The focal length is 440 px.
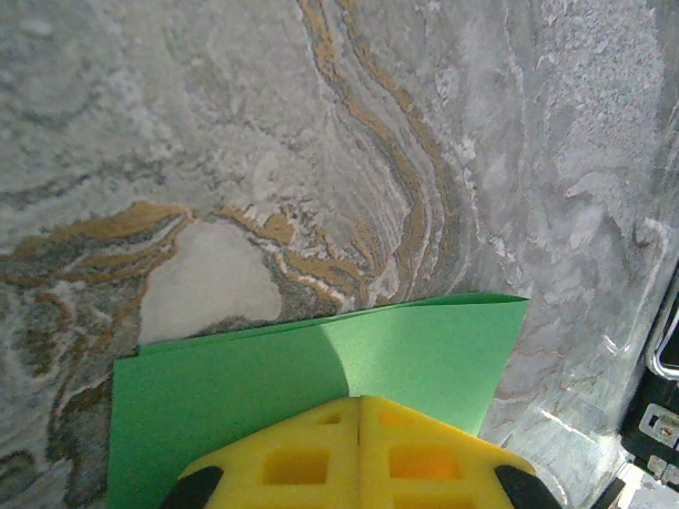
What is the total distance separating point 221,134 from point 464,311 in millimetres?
74

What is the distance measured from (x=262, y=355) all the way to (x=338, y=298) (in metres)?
0.017

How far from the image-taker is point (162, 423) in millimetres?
62

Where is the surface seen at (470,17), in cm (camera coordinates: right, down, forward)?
(2.3, -4.2, 7.6)

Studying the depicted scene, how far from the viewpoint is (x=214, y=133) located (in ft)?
0.177

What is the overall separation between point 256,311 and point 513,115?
70mm

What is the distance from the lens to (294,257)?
0.069 m

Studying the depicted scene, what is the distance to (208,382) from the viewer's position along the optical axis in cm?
6.5

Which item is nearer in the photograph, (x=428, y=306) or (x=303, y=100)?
(x=303, y=100)

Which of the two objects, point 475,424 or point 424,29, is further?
point 475,424

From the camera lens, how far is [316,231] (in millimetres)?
70

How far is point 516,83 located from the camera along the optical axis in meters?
0.092

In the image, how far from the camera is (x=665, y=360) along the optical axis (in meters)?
0.301

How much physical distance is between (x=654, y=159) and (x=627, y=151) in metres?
0.034

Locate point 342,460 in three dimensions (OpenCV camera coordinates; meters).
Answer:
(0.000, 0.031, 0.064)

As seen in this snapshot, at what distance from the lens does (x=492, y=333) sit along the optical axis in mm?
117

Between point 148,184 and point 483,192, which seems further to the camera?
point 483,192
